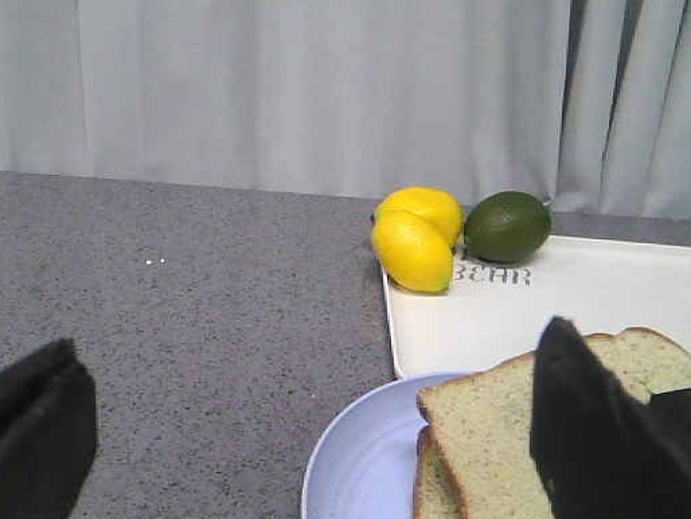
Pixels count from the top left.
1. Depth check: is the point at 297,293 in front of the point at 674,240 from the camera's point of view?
Yes
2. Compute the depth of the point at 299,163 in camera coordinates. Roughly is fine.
Around 74 centimeters
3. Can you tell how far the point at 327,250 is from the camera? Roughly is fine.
Around 63 centimeters
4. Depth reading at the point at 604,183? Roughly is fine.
Around 77 centimeters
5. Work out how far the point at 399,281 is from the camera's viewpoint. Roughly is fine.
Around 57 centimeters
